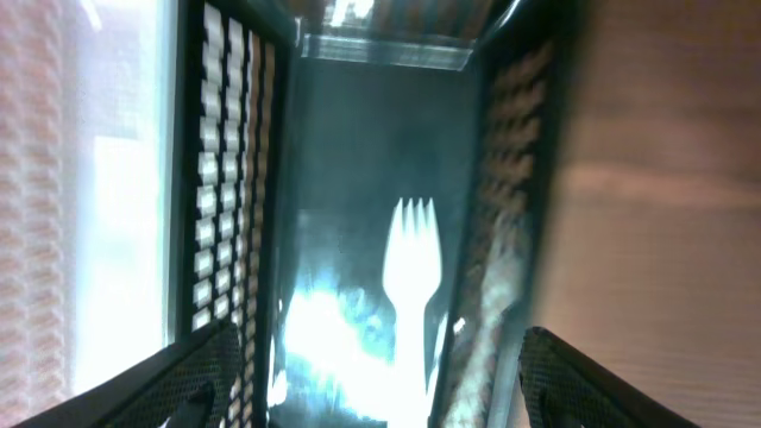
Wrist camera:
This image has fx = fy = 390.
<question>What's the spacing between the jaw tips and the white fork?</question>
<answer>12.2 centimeters</answer>
